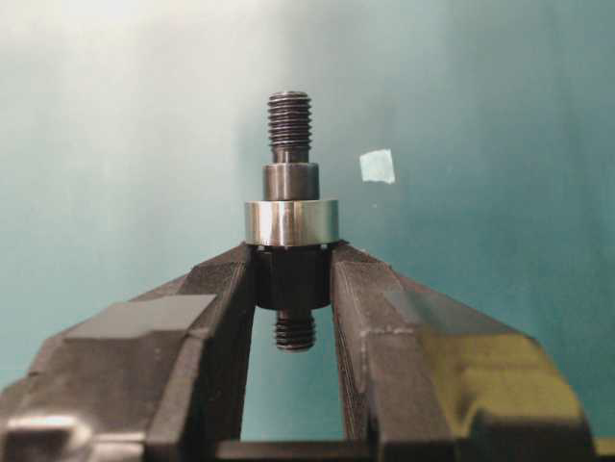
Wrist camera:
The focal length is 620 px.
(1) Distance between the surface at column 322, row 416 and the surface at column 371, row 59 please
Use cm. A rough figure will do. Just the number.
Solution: 14
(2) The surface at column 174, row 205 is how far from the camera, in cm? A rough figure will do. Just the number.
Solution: 24
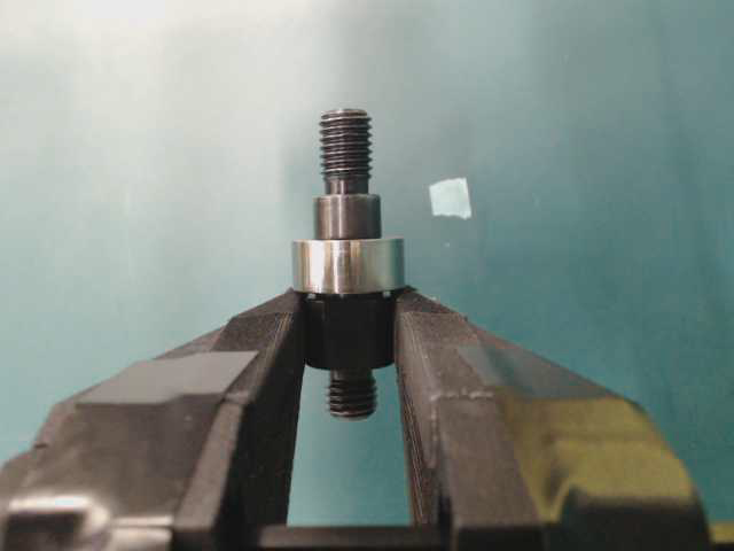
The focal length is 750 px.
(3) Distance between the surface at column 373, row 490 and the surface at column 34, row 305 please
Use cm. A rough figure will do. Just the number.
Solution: 12
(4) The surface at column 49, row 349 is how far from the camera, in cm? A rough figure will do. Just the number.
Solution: 23
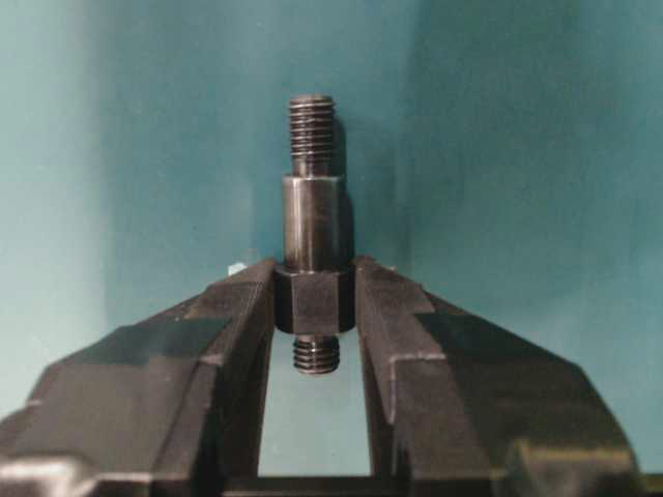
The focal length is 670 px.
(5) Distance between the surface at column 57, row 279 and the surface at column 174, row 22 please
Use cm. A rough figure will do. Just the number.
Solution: 7
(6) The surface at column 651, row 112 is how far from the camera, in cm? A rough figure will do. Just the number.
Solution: 16
